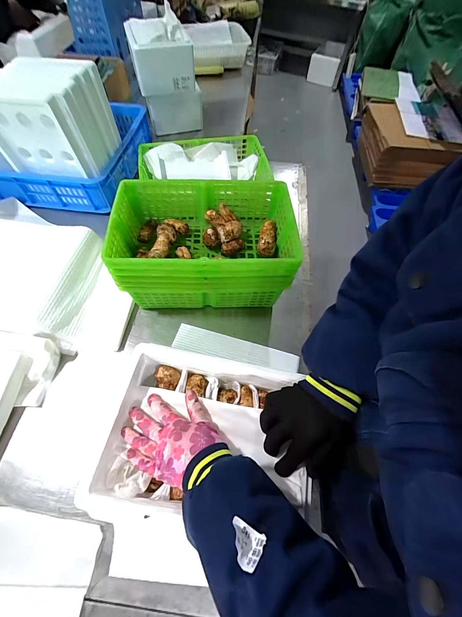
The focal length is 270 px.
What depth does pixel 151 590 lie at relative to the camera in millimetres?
385

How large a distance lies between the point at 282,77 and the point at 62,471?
267.9 cm

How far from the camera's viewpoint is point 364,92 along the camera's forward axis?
1.751 m

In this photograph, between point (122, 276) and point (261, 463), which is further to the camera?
point (122, 276)

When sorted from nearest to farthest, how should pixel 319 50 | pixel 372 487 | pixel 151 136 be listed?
pixel 372 487 → pixel 151 136 → pixel 319 50

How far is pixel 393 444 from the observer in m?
0.181

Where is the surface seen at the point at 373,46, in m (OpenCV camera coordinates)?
(1.044, -1.923, 1.988)

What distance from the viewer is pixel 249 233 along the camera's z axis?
61.6 centimetres

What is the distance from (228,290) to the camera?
530mm

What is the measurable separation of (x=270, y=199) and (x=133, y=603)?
725 mm

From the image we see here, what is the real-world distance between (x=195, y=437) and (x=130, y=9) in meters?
1.302

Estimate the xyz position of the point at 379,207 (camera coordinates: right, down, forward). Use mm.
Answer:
(862, -586, 1575)

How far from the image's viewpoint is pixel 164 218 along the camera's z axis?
60.3 centimetres

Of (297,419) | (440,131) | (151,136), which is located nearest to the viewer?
(297,419)

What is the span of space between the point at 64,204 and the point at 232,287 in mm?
558

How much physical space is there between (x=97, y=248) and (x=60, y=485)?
48.7 centimetres

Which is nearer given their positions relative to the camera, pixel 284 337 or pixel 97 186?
pixel 284 337

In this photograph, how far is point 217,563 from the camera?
23.5 centimetres

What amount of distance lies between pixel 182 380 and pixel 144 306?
215 millimetres

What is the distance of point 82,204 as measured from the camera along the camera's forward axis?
28.57 inches

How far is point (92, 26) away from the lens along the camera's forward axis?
0.830m

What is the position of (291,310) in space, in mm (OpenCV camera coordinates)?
(140, 6, 623)

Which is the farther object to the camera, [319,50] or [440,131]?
[319,50]
